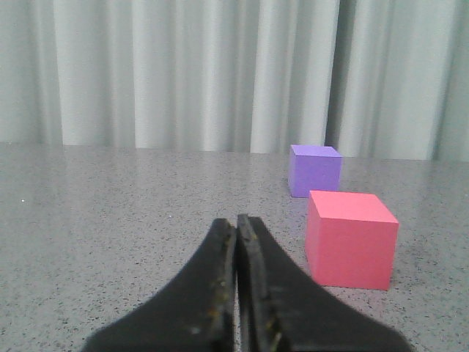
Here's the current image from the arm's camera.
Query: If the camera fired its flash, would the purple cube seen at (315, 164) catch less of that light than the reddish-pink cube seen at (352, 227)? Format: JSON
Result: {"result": "yes"}
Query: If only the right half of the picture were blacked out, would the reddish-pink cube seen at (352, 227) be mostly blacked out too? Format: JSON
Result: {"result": "yes"}
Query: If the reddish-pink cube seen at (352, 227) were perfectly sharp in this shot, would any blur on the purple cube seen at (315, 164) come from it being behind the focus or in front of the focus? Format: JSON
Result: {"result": "behind the focus"}
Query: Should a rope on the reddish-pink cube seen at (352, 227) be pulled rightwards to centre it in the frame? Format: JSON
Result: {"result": "no"}
